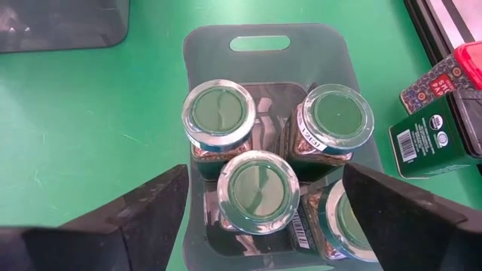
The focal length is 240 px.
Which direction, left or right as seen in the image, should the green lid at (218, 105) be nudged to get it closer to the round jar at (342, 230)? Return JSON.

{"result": "right"}

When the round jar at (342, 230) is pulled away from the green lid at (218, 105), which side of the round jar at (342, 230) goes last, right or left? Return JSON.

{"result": "left"}

